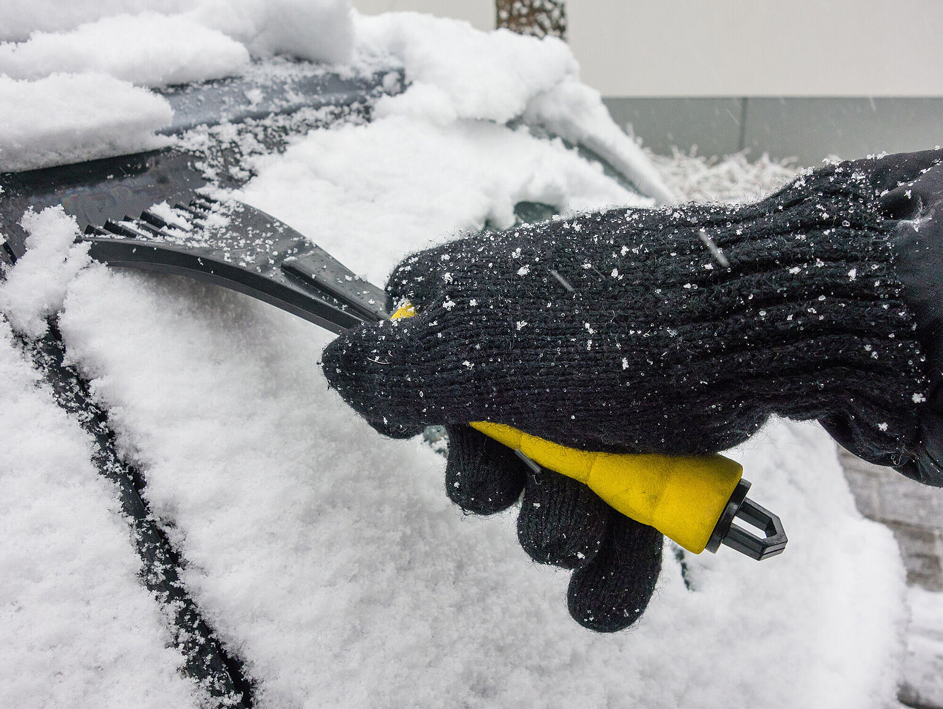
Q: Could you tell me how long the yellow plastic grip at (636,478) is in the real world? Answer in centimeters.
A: 13.4
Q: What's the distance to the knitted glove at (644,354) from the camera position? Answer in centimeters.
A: 23.4
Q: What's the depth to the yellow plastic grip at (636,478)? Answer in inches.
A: 10.1
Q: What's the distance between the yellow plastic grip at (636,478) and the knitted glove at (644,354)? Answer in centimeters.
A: 5.0
